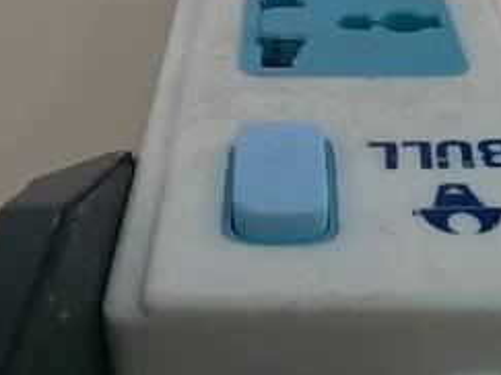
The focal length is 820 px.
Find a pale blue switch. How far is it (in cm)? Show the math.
Pixel: (283, 176)
Endpoints: (231, 184), (328, 184)
Apparent size = 328 - 231 = 97 px
Physical size: about 1.0 cm
Depth = focal length * physical size / apparent size = 820 * 1.0 / 97 = 8.5 cm
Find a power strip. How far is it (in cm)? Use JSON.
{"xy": [370, 258], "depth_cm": 8.3}
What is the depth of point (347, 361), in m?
0.082
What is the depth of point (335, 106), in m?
0.107
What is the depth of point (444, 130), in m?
0.103
